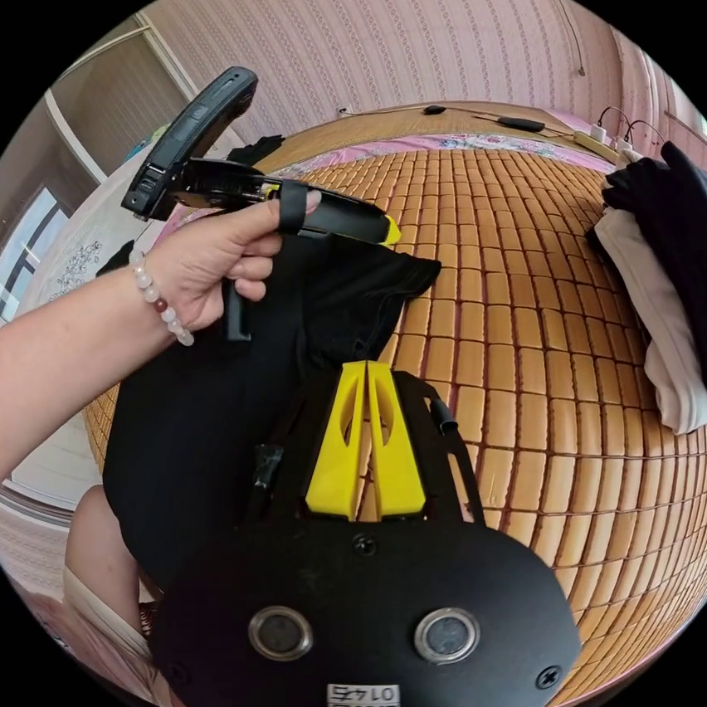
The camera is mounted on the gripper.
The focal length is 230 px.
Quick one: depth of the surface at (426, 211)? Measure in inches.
Approximately 9.6 inches.
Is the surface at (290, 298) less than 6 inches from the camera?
no
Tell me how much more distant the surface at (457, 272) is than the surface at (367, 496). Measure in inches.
Something like 2.3 inches.
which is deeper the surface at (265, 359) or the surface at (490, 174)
The surface at (490, 174) lies farther out.
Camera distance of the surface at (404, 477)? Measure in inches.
2.4 inches from the camera.
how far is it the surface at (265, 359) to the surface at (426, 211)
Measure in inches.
Somewhere around 9.8 inches.
